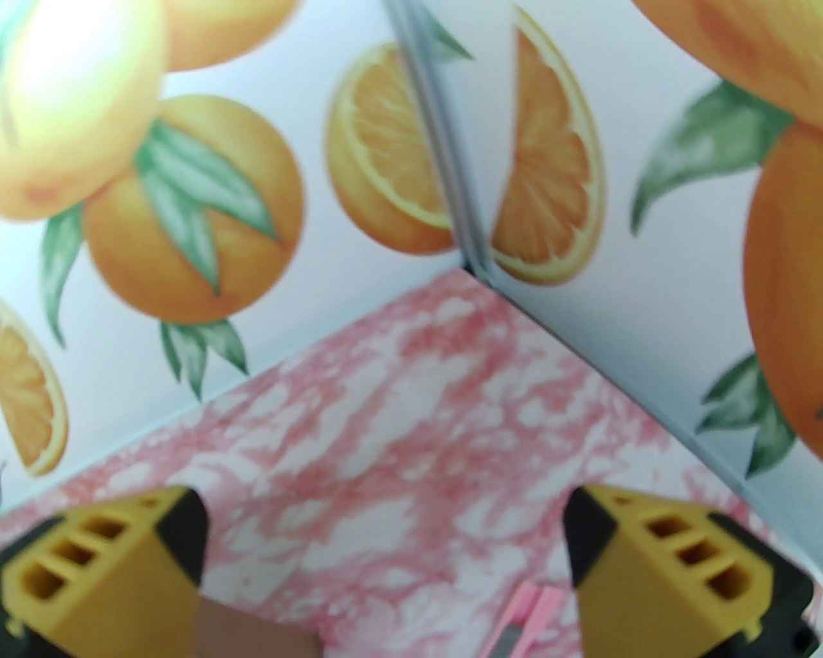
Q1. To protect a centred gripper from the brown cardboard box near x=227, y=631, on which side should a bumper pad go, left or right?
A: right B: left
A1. B: left

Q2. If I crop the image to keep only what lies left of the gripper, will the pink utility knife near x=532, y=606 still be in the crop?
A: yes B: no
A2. B: no

